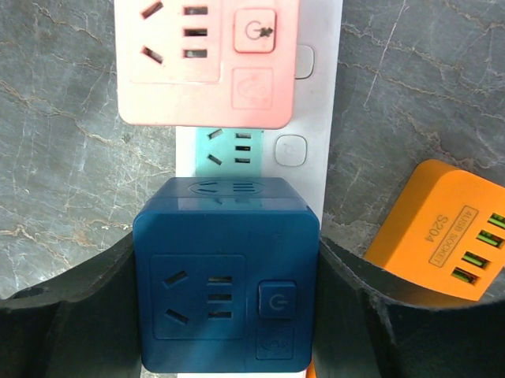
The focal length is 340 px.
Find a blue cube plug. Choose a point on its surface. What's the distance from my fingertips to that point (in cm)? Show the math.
Where the fingertips would meet: pixel (228, 228), depth ~ 15.0 cm
Blue cube plug: pixel (227, 231), depth ~ 10.6 cm
Ahead = object depth - fingertip depth = 10.6 - 15.0 = -4.4 cm
Right of the fingertips ~ 0.0 cm
Down from the fingertips ~ -0.4 cm
Straight-line distance = sqrt(ahead**2 + right**2 + down**2) = sqrt((-4.4)**2 + 0.0**2 + (-0.4)**2) = 4.4 cm
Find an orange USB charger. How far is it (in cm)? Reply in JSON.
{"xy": [460, 220], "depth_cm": 16.3}
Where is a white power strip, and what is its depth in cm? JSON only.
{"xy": [295, 161], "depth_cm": 16.8}
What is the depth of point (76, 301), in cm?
7.0
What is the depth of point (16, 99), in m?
0.22
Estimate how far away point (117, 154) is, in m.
0.21
